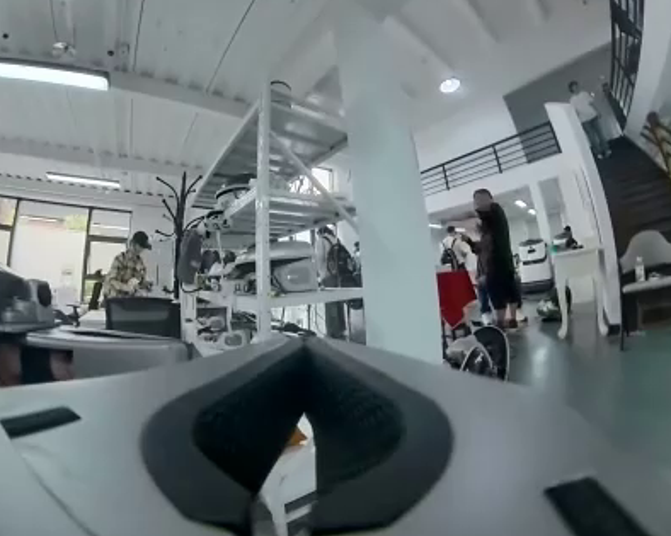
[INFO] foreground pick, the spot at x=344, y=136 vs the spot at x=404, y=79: the spot at x=344, y=136
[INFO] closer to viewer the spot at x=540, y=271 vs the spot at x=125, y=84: the spot at x=125, y=84
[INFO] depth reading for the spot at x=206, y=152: 287 centimetres
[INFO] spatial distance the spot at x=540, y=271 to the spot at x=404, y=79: 466 centimetres
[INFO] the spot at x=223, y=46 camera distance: 130 centimetres
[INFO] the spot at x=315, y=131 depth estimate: 114 centimetres
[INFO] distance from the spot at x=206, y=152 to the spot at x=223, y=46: 181 centimetres
